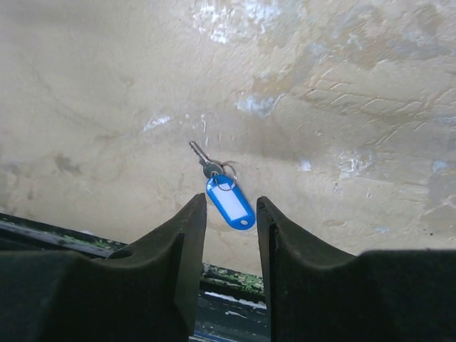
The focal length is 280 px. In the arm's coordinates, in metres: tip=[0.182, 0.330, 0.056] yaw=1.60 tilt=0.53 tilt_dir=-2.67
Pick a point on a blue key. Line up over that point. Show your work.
Blue key: at (231, 203)
Going straight down, the gripper lands at: (247, 171)
Gap right in the picture: about -0.011 m
Gap up in the picture: about -0.025 m
Picture right, in the arm's axes = (cos(yaw), sin(yaw)) = (cos(1.60), sin(1.60)) = (-0.029, 1.000)
Picture up, in the arm's axes = (-sin(yaw), cos(yaw)) = (-1.000, -0.029)
Move = gap right * picture right + gap up * picture up = -0.011 * (-0.029, 1.000) + (-0.025) * (-1.000, -0.029) = (0.025, -0.010) m
Goal = tip + move = (0.182, 0.330) + (0.025, -0.010) = (0.207, 0.320) m
Distance to move = sqrt(0.025^2 + (-0.010)^2) = 0.027 m
Lined up before the move (within 0.02 m)? 0.027 >= 0.02, so no
